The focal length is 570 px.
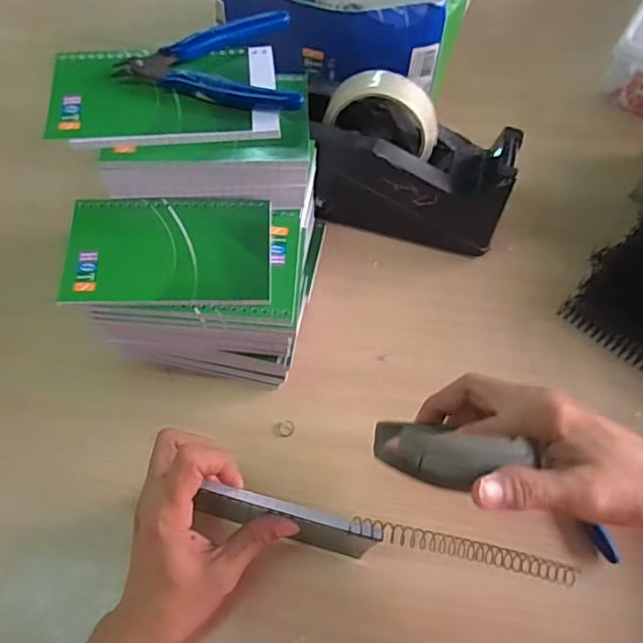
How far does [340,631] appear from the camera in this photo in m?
0.370

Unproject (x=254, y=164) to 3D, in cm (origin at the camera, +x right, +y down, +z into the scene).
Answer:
(-4.5, -10.1, 37.2)

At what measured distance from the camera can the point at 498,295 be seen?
507 millimetres

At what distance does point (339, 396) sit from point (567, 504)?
0.670ft

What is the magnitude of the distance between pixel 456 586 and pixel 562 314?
0.244 m

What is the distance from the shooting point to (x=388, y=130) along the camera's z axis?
1.530 feet

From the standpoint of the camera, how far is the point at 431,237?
528mm

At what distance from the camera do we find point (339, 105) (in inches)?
18.43

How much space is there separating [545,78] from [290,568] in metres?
0.583

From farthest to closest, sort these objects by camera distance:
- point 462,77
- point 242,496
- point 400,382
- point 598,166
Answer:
1. point 462,77
2. point 598,166
3. point 400,382
4. point 242,496

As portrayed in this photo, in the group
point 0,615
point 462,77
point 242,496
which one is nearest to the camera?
point 242,496

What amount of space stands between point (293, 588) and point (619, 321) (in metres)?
0.339

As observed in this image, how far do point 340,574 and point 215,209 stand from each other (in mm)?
261

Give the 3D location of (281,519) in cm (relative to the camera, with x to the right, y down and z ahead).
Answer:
(-2.5, 11.8, 33.1)

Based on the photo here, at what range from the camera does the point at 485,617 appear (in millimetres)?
381

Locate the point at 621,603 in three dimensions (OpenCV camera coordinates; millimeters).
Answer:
(200, 190, 391)

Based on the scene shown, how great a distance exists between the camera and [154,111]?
1.186ft

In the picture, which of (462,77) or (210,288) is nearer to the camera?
(210,288)

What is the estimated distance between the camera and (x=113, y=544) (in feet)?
1.239

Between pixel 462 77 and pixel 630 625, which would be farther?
pixel 462 77

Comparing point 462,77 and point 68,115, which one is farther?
point 462,77

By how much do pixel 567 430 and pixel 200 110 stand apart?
0.925 ft

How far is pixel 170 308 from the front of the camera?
1.125 ft
